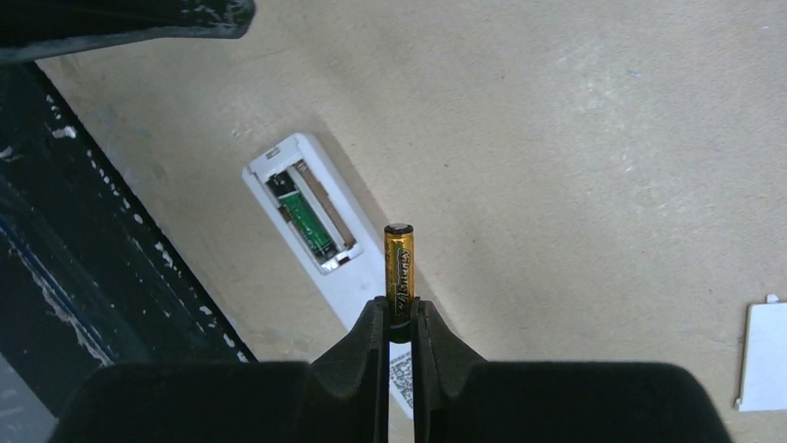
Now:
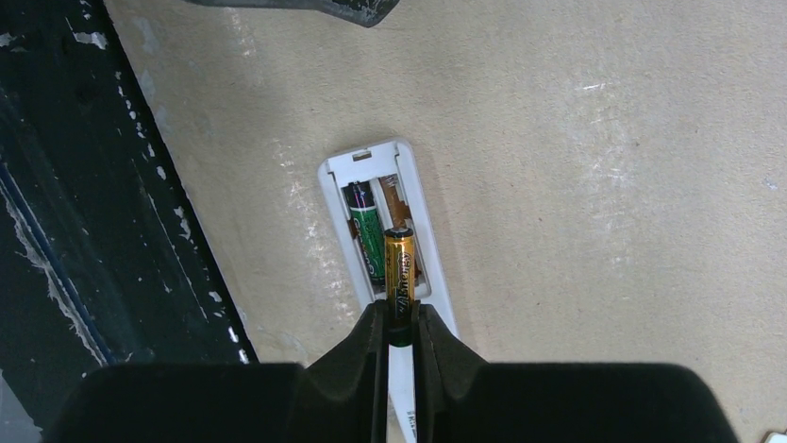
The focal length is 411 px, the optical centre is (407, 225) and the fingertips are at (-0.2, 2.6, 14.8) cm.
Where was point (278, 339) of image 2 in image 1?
[267, 335]
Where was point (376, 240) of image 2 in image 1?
[307, 219]
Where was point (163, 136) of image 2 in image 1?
[133, 189]
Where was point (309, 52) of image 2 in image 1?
[220, 91]
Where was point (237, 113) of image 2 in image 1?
[181, 155]
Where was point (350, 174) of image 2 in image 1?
[268, 169]
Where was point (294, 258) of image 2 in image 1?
[257, 259]
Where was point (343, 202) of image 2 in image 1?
[270, 194]
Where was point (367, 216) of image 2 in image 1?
[292, 200]
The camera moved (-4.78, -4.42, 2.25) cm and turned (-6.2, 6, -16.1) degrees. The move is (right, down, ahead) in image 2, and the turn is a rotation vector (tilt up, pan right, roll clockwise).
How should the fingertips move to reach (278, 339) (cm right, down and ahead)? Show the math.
Same point in image 1: (267, 335)
Lens distortion: small
Without the rotation = (267, 335) rotated by (6.2, -6, 16.1) degrees = (201, 243)
Shift in y = 243 - 339 = -96 px
Pixels from centre = 243 - 225 = 18 px
Depth = (focal length * move down - pixels from centre * move ahead) / shift = (411 * (-4.42) - 18 * 2.25) / (-96) = (-1816.62 - 40.5) / (-96) = -1857.12 / (-96) = 19.3 cm
Right of the camera = (x - centre x) * depth / focal length = (278 - 407) * 19.3 / 411 = -6.1 cm
Down from the camera = (y - centre y) * depth / focal length = (339 - 225) * 19.3 / 411 = 5.4 cm
Offset = (right, down, depth) - fingertips = (-6.1, 5.4, 19.3) - (-0.2, 2.6, 14.8) = (-5.9, 2.8, 4.5) cm
Between the fingers? no
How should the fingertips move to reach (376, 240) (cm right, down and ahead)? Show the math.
Same point in image 1: (307, 219)
Lens distortion: small
Without the rotation = (307, 219) rotated by (6.2, -6, 16.1) degrees = (271, 139)
Shift in x = 271 - 376 = -105 px
Pixels from centre = 271 - 407 = -136 px
Depth = (focal length * move right - pixels from centre * move ahead) / shift = (411 * (-4.78) - (-136) * 2.25) / (-105) = (-1964.58 - (-306)) / (-105) = -1658.58 / (-105) = 15.8 cm
Right of the camera = (x - centre x) * depth / focal length = (376 - 407) * 15.8 / 411 = -1.2 cm
Down from the camera = (y - centre y) * depth / focal length = (240 - 225) * 15.8 / 411 = 0.6 cm
Offset = (right, down, depth) - fingertips = (-1.2, 0.6, 15.8) - (-0.2, 2.6, 14.8) = (-1.0, -2.0, 1.0) cm
Between the fingers? no
